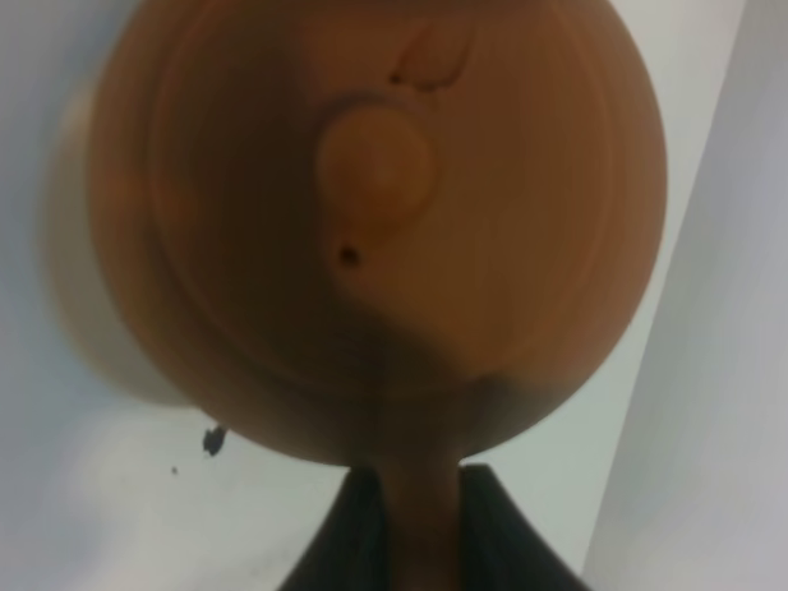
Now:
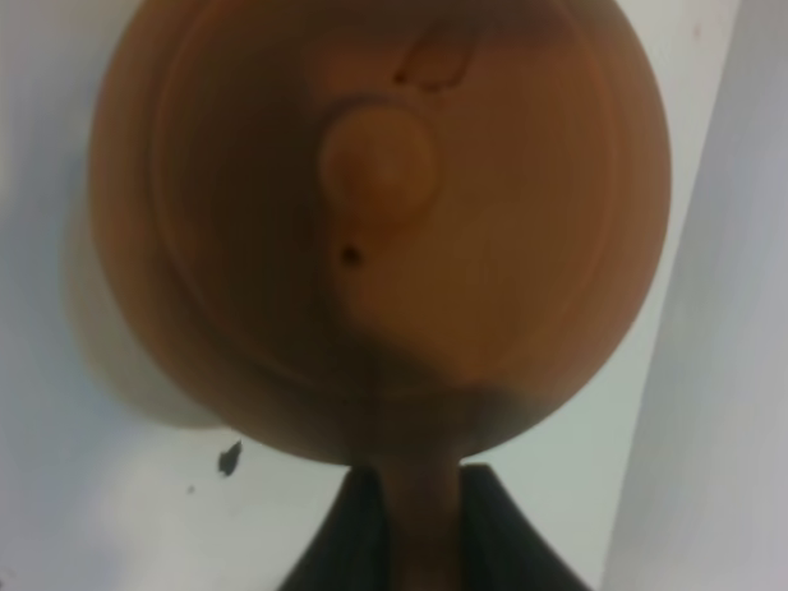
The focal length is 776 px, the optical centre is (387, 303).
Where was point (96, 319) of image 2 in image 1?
[75, 288]
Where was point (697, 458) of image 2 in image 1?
[688, 446]
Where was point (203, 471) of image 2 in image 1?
[187, 451]
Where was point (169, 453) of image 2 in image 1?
[151, 433]
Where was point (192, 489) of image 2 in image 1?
[174, 470]
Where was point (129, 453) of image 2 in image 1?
[108, 432]
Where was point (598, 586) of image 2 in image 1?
[583, 571]
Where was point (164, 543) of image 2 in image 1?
[143, 526]
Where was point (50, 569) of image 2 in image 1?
[20, 553]
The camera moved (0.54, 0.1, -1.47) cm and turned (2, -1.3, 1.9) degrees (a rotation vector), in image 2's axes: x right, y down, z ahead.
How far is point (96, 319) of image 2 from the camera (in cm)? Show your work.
Same point in image 1: (75, 288)
Lens distortion: small
Corrected for the turn = (75, 288) rotated by (-2, 1.3, -1.9) degrees = (95, 325)
Shift in y = 325 − 319 = 6 px, too small to triangulate
Estimated depth ≈ 19.4 cm
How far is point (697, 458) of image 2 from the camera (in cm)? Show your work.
Same point in image 1: (688, 446)
Lens distortion: small
Corrected for the turn = (688, 446) rotated by (-2, 1.3, -1.9) degrees = (716, 465)
Shift in x = 716 − 697 = 19 px
Pixels from centre = 716 − 387 = 329 px
Depth = (focal length × move right − pixels from centre × move ahead) / shift = (776 × 0.54 − 329 × (-1.47)) / 19 = (419.04 − (-483.63)) / 19 = 902.67 / 19 = 47.5 cm
